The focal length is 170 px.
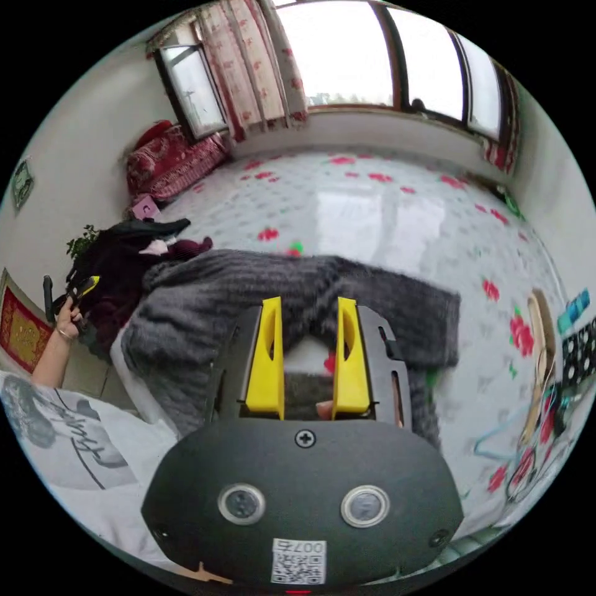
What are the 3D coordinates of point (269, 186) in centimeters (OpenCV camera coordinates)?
(-17.1, -65.2, 84.2)

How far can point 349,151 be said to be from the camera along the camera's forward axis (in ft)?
3.609

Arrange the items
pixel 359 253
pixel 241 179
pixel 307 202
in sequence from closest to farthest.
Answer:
pixel 359 253, pixel 307 202, pixel 241 179

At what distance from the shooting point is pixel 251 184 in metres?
0.925

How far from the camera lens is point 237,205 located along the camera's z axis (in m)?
0.776

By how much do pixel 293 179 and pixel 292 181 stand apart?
0.032m

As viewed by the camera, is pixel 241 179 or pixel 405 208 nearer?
pixel 405 208

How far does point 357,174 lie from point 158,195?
1.685 meters

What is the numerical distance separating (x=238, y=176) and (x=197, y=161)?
73.7 cm

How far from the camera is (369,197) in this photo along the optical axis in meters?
0.638

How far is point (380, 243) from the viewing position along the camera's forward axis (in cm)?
47.9

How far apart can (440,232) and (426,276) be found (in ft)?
0.869

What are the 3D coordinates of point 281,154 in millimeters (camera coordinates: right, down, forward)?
(-168, -1368, 1265)

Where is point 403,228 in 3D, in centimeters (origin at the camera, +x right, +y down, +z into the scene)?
(35.7, -25.9, 50.7)

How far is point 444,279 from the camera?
381mm

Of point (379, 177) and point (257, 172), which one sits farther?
point (257, 172)

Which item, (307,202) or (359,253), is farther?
(307,202)

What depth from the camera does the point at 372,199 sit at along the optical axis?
0.628 meters

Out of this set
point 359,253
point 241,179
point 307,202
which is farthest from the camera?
point 241,179

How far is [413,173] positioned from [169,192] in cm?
200.9

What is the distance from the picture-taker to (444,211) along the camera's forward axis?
0.548 meters

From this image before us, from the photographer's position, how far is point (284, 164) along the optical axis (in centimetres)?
106.7

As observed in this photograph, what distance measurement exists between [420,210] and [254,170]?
47.24 inches
